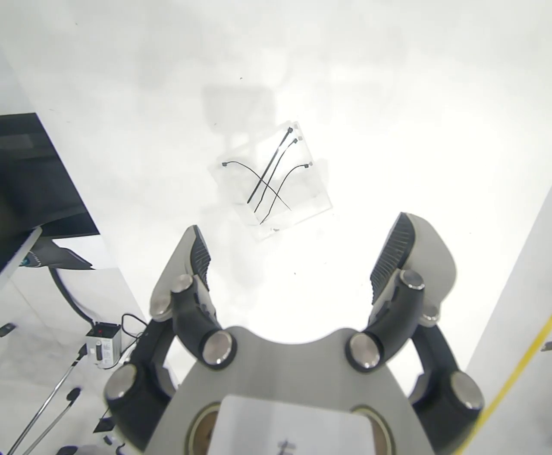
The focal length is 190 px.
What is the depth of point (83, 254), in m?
0.557
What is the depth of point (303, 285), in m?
0.290
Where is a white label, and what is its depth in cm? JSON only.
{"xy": [250, 425], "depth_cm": 4.4}
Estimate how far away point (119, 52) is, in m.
0.169
